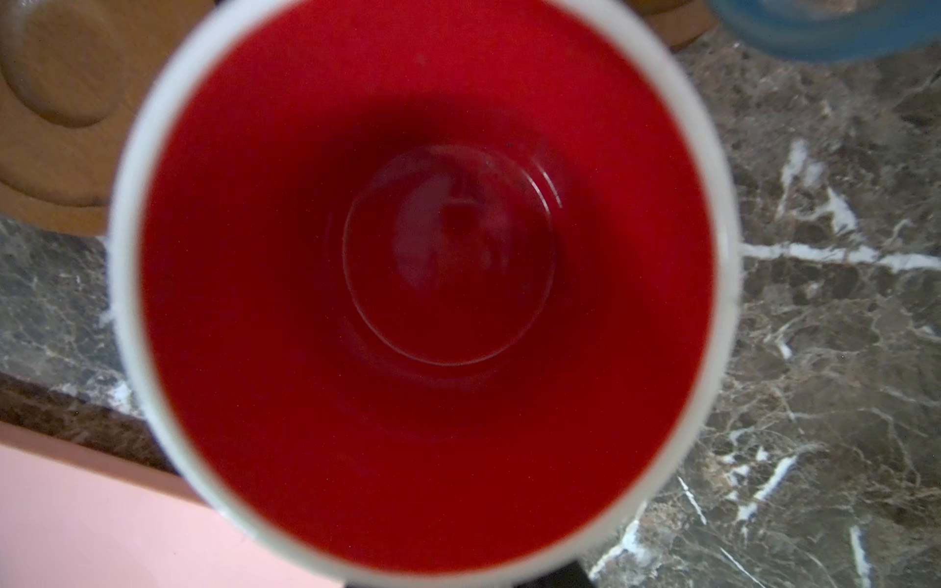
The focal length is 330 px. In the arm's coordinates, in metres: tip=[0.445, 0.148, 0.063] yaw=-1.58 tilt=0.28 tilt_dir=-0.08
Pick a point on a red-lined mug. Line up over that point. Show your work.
Red-lined mug: at (423, 270)
Spot straight below the gripper: (464, 395)
Offset right in the image ≈ -0.015 m
Offset up in the image ≈ 0.052 m
Image right, in the arm's axes = (cos(yaw), sin(yaw)) = (cos(-1.58), sin(-1.58)) = (-0.009, -1.000)
Image up, in the arm's axes = (-sin(yaw), cos(yaw)) = (1.000, -0.009)
Move = offset right × image right + offset up × image up = -0.015 × (-0.009, -1.000) + 0.052 × (1.000, -0.009) = (0.052, 0.015) m
Target = tip + move = (0.445, 0.148) + (0.052, 0.015) = (0.497, 0.163) m
Length of the move = √(0.052² + 0.015²) = 0.054 m
Lined up before moving (within 0.02 m)? 0.054 ≥ 0.02, so no
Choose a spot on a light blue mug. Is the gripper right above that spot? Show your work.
Light blue mug: at (795, 29)
Spot straight below the gripper: (464, 395)
Offset right in the image ≈ 0.059 m
Offset up in the image ≈ 0.100 m
Image right, in the arm's axes = (cos(yaw), sin(yaw)) = (cos(-1.58), sin(-1.58)) = (-0.009, -1.000)
Image up, in the arm's axes = (-sin(yaw), cos(yaw)) = (1.000, -0.009)
Move = offset right × image right + offset up × image up = 0.059 × (-0.009, -1.000) + 0.100 × (1.000, -0.009) = (0.099, -0.060) m
Target = tip + move = (0.445, 0.148) + (0.099, -0.060) = (0.544, 0.088) m
Length of the move = √(0.099² + (-0.060)²) = 0.116 m
Lined up (within 0.02 m)? 0.116 ≥ 0.02, so no
